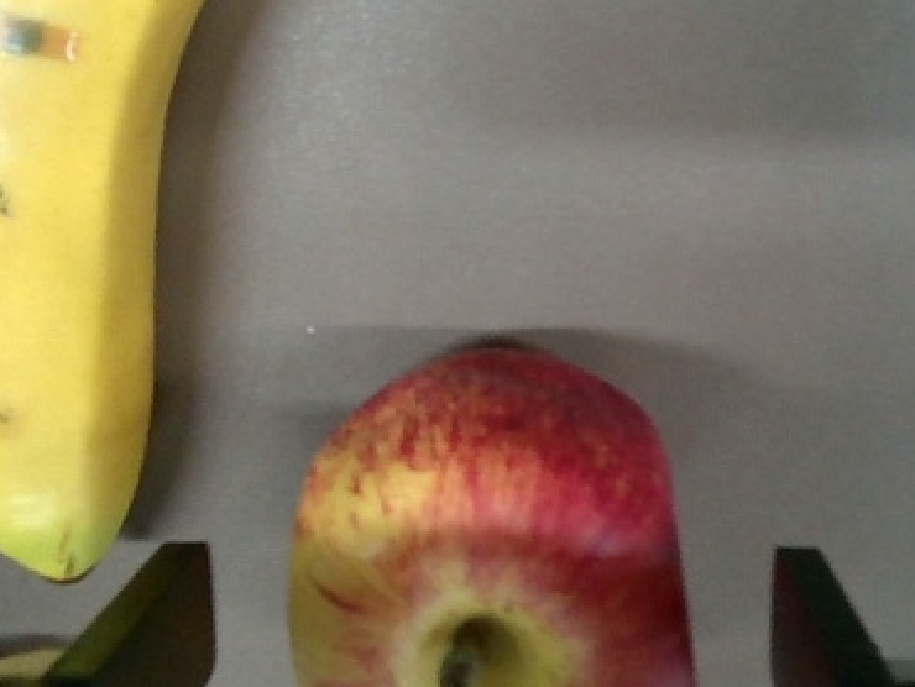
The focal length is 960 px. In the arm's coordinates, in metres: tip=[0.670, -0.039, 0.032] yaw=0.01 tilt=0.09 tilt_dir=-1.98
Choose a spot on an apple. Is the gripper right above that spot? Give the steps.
Apple: at (493, 584)
Going straight down, the gripper lands at: (491, 600)
Offset right in the picture ≈ 0.003 m
Offset up in the picture ≈ 0.018 m
Picture right, in the arm's axes = (cos(yaw), sin(yaw)) = (cos(0.01), sin(0.01)) = (1.000, 0.010)
Picture up, in the arm's axes = (-sin(yaw), cos(yaw)) = (-0.010, 1.000)
Move = offset right · picture right + offset up · picture up = 0.003 · (1.000, 0.010) + 0.018 · (-0.010, 1.000) = (0.003, 0.018) m
New position = tip + move = (0.670, -0.039) + (0.003, 0.018) = (0.673, -0.021) m
Distance to move = √(0.003² + 0.018²) = 0.018 m
Lined up (within 0.02 m)? 0.018 < 0.02, so yes
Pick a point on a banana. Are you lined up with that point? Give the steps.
Banana: at (159, 45)
Going straight down, the gripper lands at: (491, 600)
Offset right in the picture ≈ -0.053 m
Offset up in the picture ≈ 0.095 m
Picture right, in the arm's axes = (cos(yaw), sin(yaw)) = (cos(0.01), sin(0.01)) = (1.000, 0.010)
Picture up, in the arm's axes = (-sin(yaw), cos(yaw)) = (-0.010, 1.000)
Move = offset right · picture right + offset up · picture up = -0.053 · (1.000, 0.010) + 0.095 · (-0.010, 1.000) = (-0.054, 0.094) m
New position = tip + move = (0.670, -0.039) + (-0.054, 0.094) = (0.616, 0.055) m
Distance to move = √((-0.054)² + 0.094²) = 0.108 m
Lined up (within 0.02 m)? 0.108 ≥ 0.02, so no
